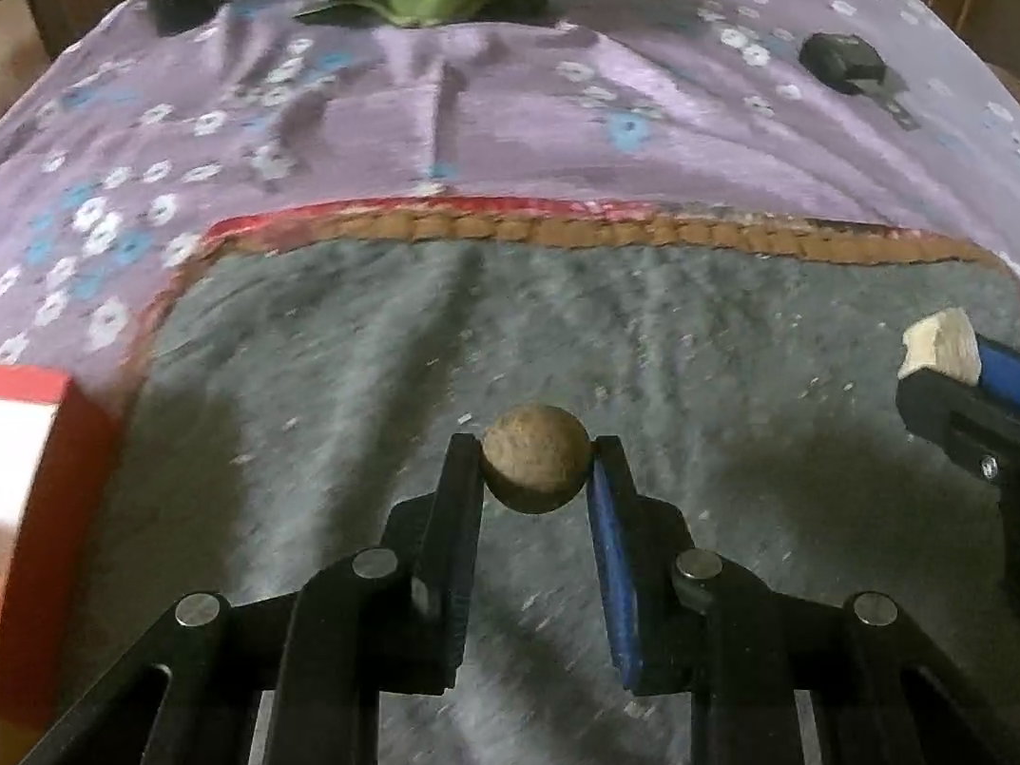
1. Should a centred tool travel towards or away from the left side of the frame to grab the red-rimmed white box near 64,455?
towards
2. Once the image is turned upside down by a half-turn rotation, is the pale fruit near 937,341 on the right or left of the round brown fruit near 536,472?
left
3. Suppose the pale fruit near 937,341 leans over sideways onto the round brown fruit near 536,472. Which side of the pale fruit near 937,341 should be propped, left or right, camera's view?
left
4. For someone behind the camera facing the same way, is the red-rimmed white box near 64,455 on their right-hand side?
no
